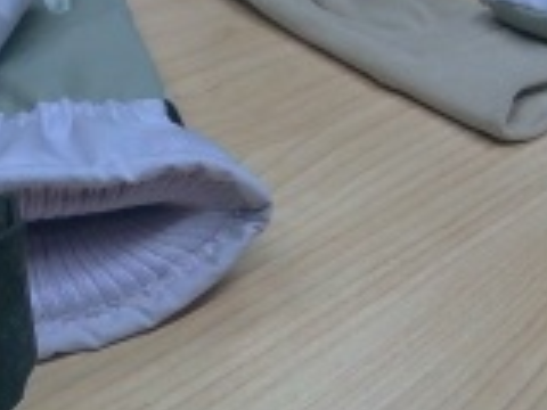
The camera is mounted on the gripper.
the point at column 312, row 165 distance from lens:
25 cm
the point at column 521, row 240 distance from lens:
21 cm
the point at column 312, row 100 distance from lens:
29 cm
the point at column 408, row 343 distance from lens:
18 cm
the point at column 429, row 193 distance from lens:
23 cm
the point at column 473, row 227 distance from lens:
22 cm
